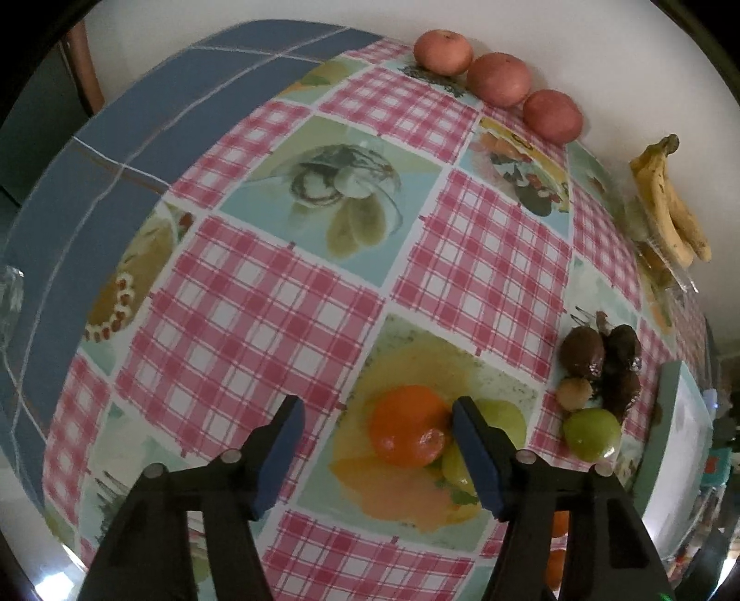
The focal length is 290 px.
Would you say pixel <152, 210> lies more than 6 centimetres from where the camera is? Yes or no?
yes

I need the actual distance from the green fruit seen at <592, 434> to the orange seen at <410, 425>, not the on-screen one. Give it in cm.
13

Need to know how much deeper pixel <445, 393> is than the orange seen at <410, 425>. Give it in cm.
4

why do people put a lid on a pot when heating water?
The lid traps heat and steam so the water boils faster.

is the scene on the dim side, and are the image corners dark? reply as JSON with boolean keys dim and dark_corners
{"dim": true, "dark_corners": true}

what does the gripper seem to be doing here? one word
picking

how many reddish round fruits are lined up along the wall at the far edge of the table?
three

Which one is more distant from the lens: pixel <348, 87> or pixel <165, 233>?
pixel <348, 87>

